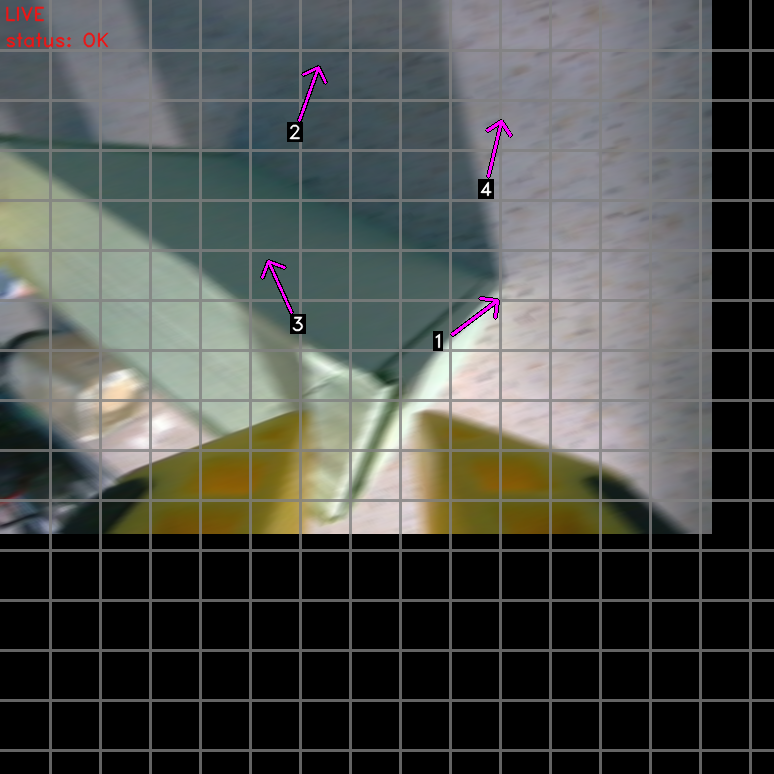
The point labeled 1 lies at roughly 17.1 cm from the camera.
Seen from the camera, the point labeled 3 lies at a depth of 11.8 cm.
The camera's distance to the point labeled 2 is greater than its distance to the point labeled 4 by 3.2 cm.
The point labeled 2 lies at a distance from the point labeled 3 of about 11.3 cm.
